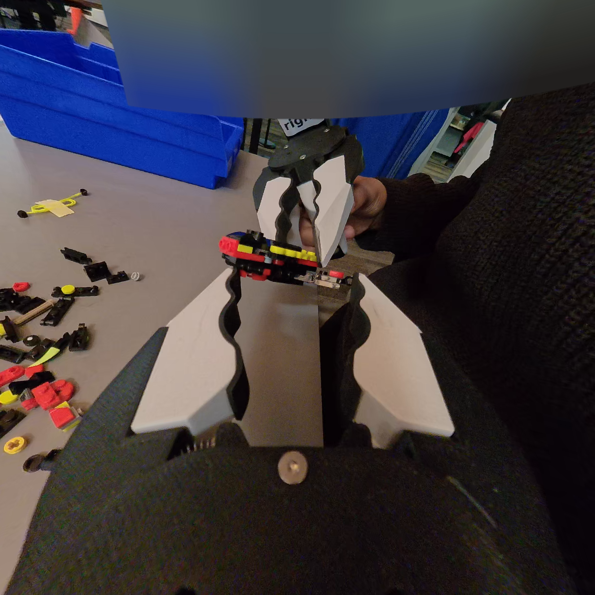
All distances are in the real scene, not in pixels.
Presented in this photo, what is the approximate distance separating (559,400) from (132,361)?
18.7 cm

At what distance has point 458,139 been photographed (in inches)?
178.84

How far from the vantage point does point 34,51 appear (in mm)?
352

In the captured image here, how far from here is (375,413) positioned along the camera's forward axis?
6.7 cm

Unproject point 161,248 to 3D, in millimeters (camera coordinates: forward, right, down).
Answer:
(273, -149, -54)

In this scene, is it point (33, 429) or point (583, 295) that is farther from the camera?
point (33, 429)

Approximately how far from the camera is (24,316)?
17.8 cm

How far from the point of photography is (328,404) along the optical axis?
0.685 feet

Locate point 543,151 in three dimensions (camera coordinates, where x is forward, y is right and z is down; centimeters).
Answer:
(15.5, 15.2, -9.1)

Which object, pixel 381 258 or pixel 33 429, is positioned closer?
pixel 33 429

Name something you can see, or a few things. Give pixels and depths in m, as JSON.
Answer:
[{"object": "dark knitted sleeve", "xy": [515, 289], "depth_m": 0.148}]

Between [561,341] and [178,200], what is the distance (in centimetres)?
40.3

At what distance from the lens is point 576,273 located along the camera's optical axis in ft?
0.403

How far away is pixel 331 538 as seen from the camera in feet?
0.136

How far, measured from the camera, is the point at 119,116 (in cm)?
31.8

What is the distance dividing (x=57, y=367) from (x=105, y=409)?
15.2 cm

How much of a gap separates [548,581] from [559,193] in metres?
0.179

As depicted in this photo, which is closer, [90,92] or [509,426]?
[509,426]
